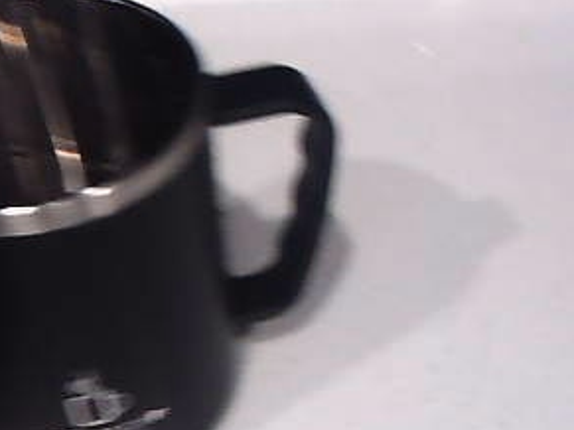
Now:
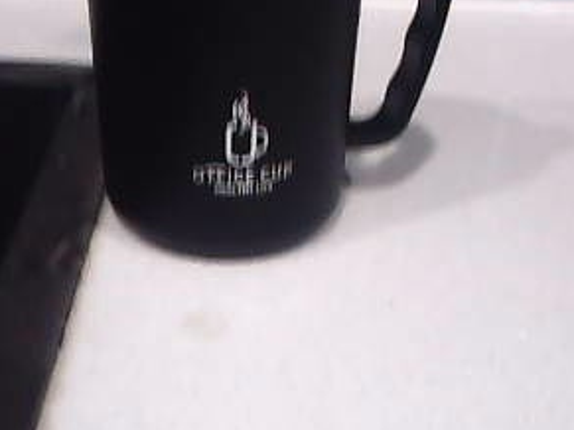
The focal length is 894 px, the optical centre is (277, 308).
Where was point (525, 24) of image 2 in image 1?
[462, 10]
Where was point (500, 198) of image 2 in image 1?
[422, 334]
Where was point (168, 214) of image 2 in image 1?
out of view
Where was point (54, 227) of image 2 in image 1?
out of view
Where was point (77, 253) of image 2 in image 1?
out of view
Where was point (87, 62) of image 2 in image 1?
out of view
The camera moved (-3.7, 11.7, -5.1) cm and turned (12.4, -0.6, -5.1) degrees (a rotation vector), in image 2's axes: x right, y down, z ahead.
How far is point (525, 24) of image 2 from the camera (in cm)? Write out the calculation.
Match in image 1: (462, 10)
Lens distortion: small
With the camera's turn undone = (462, 10) rotated by (-12.4, 0.6, 5.1) degrees = (480, 230)
Shift in y = 230 − 24 = 206 px
Pixels from centre = 230 − 308 = -78 px
Depth = (focal length × move down − pixels from centre × move ahead) ÷ shift = (894 × 11.7 − (-78) × (-5.1)) ÷ 206 = (10459.8 − 397.8) ÷ 206 = 10062 ÷ 206 = 48.8 cm
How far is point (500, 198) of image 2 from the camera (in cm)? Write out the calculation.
Match in image 1: (422, 334)
Lens distortion: small
With the camera's turn undone = (422, 334) rotated by (-12.4, 0.6, 5.1) degrees = (425, 546)
Shift in y = 546 − 198 = 348 px
Pixels from centre = 546 − 308 = 238 px
Depth = (focal length × move down − pixels from centre × move ahead) ÷ shift = (894 × 11.7 − 238 × (-5.1)) ÷ 348 = (10459.8 − (-1213.8)) ÷ 348 = 11673.6 ÷ 348 = 33.5 cm
